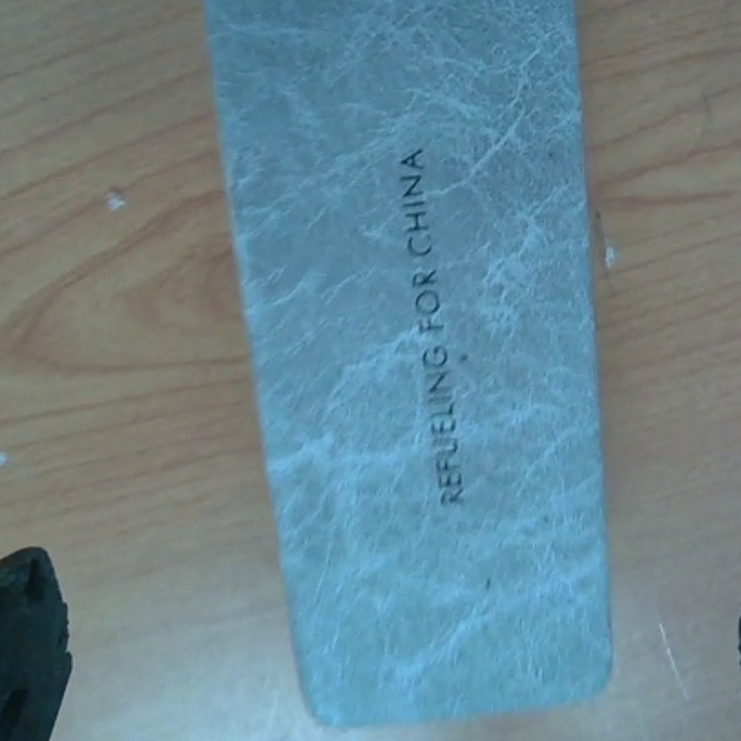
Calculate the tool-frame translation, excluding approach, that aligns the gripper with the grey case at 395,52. Left 0.2 cm, up 5.9 cm
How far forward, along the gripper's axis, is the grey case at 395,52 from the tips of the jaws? About 6.3 cm
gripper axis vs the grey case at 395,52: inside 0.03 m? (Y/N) N
